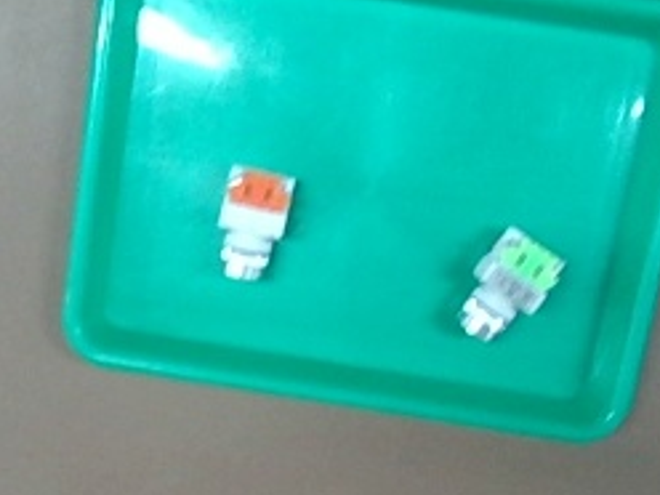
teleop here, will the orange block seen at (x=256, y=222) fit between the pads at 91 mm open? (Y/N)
Y.
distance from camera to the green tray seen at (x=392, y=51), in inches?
From the viewpoint of this photo, the green tray seen at (x=392, y=51) is 23 in away.
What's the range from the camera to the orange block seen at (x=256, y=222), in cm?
In camera coordinates, the orange block seen at (x=256, y=222) has a depth of 59 cm.
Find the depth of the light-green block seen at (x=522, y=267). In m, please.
In camera coordinates, the light-green block seen at (x=522, y=267) has a depth of 0.58 m.
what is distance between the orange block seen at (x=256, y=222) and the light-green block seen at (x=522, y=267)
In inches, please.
Between the orange block seen at (x=256, y=222) and the light-green block seen at (x=522, y=267), the distance is 6 in.
